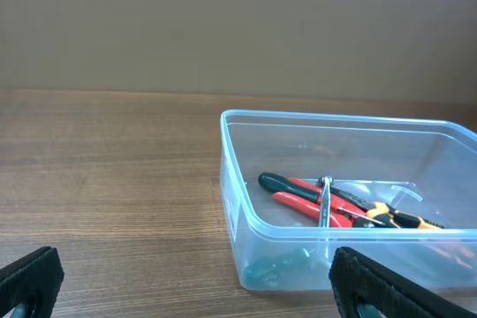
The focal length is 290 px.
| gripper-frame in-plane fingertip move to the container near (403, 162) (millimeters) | right by 282, then down by 103 |
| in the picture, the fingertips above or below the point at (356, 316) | above |
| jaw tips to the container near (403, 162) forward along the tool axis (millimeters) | 281 |
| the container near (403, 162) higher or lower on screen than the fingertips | higher |
